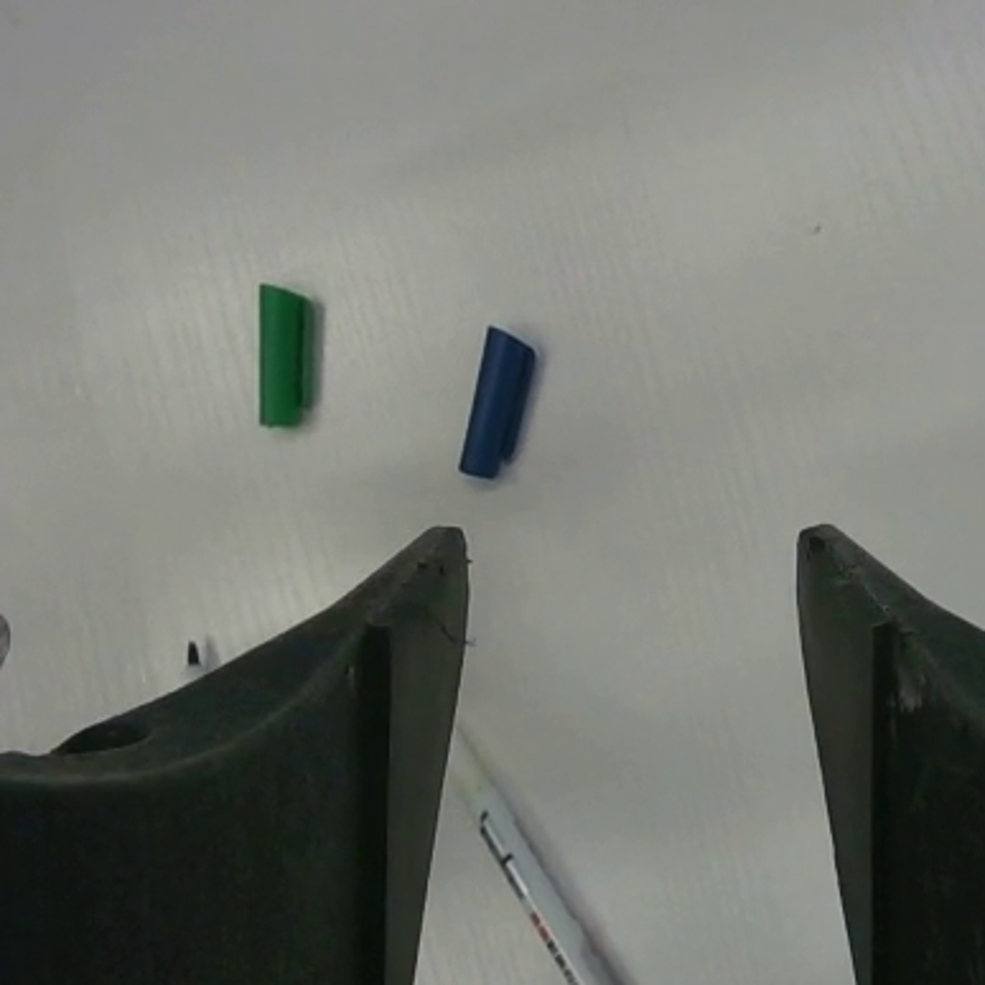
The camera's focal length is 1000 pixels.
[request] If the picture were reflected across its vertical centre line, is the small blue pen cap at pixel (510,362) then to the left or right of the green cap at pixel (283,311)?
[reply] left
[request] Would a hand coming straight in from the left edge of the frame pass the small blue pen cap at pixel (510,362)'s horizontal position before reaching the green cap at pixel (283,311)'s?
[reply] no
